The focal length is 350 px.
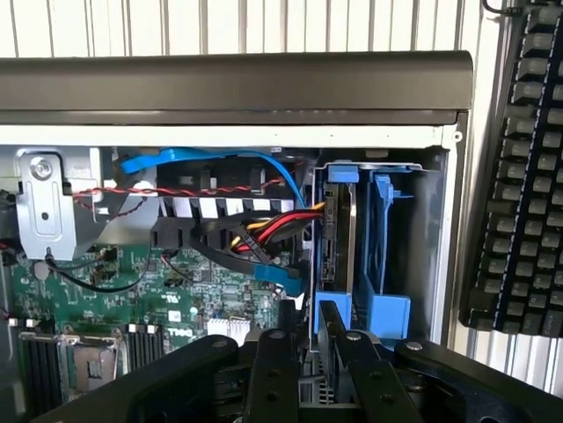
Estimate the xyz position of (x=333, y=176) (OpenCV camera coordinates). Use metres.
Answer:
(0.029, -0.021, 0.189)

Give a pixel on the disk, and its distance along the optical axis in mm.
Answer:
(339, 221), 202 mm

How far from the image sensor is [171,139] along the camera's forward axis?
185 millimetres

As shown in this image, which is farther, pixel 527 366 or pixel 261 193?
pixel 527 366

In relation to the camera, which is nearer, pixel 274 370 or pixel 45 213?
pixel 274 370

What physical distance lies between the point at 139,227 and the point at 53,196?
104mm

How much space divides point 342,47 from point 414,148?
8.07 inches

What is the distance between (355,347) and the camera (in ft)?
0.32

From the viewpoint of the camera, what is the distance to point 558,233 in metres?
0.30

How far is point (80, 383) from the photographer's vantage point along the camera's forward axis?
1.288 ft

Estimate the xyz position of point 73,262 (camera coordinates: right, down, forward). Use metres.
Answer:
(-0.224, 0.051, 0.371)

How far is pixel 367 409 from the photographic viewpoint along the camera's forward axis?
0.220ft

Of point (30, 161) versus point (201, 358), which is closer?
point (201, 358)

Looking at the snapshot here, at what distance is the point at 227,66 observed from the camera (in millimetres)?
177

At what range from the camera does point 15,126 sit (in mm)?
193

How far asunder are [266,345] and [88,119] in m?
0.16

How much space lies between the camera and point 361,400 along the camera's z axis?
0.231 feet

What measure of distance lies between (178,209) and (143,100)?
103mm
